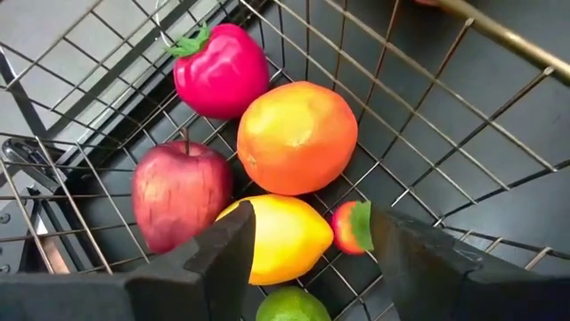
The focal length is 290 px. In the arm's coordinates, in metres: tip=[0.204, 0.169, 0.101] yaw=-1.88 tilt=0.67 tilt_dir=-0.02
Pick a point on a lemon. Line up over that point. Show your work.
Lemon: pixel (283, 235)
Going straight down, the gripper lands at: (331, 226)
Gap right in the picture ≈ -0.026 m
Gap up in the picture ≈ -0.006 m
Picture right, in the arm's axes = (cos(yaw), sin(yaw)) = (cos(-1.88), sin(-1.88)) = (-0.304, -0.953)
Picture up, in the arm's axes = (-sin(yaw), cos(yaw)) = (0.953, -0.304)
Move = gap right * picture right + gap up * picture up = -0.026 * (-0.304, -0.953) + (-0.006) * (0.953, -0.304) = (0.002, 0.027) m
New position = tip + move = (0.204, 0.169) + (0.002, 0.027) = (0.206, 0.196) m
Distance to move = sqrt(0.002^2 + 0.027^2) = 0.027 m
Lined up to begin with (within 0.02 m)? 0.027 >= 0.02, so no
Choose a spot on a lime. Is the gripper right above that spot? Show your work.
Lime: pixel (293, 306)
Going straight down, the gripper lands at: (331, 226)
Gap right in the picture ≈ -0.023 m
Gap up in the picture ≈ -0.045 m
Picture right, in the arm's axes = (cos(yaw), sin(yaw)) = (cos(-1.88), sin(-1.88)) = (-0.304, -0.953)
Picture up, in the arm's axes = (-sin(yaw), cos(yaw)) = (0.953, -0.304)
Move = gap right * picture right + gap up * picture up = -0.023 * (-0.304, -0.953) + (-0.045) * (0.953, -0.304) = (-0.036, 0.036) m
New position = tip + move = (0.204, 0.169) + (-0.036, 0.036) = (0.168, 0.205) m
Distance to move = sqrt((-0.036)^2 + 0.036^2) = 0.051 m
Lined up (within 0.02 m)? 0.051 >= 0.02, so no
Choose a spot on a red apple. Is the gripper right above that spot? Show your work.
Red apple: pixel (180, 193)
Going straight down, the gripper lands at: (331, 226)
Gap right in the picture ≈ -0.088 m
Gap up in the picture ≈ 0.019 m
Picture right, in the arm's axes = (cos(yaw), sin(yaw)) = (cos(-1.88), sin(-1.88)) = (-0.304, -0.953)
Picture up, in the arm's axes = (-sin(yaw), cos(yaw)) = (0.953, -0.304)
Move = gap right * picture right + gap up * picture up = -0.088 * (-0.304, -0.953) + 0.019 * (0.953, -0.304) = (0.045, 0.078) m
New position = tip + move = (0.204, 0.169) + (0.045, 0.078) = (0.249, 0.247) m
Distance to move = sqrt(0.045^2 + 0.078^2) = 0.090 m
Lined up (within 0.02 m)? 0.090 >= 0.02, so no
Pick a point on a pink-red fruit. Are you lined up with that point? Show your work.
Pink-red fruit: pixel (221, 69)
Going straight down, the gripper lands at: (331, 226)
Gap right in the picture ≈ -0.066 m
Gap up in the picture ≈ 0.103 m
Picture right, in the arm's axes = (cos(yaw), sin(yaw)) = (cos(-1.88), sin(-1.88)) = (-0.304, -0.953)
Picture up, in the arm's axes = (-sin(yaw), cos(yaw)) = (0.953, -0.304)
Move = gap right * picture right + gap up * picture up = -0.066 * (-0.304, -0.953) + 0.103 * (0.953, -0.304) = (0.118, 0.032) m
New position = tip + move = (0.204, 0.169) + (0.118, 0.032) = (0.322, 0.201) m
Distance to move = sqrt(0.118^2 + 0.032^2) = 0.122 m
Lined up (within 0.02 m)? 0.122 >= 0.02, so no
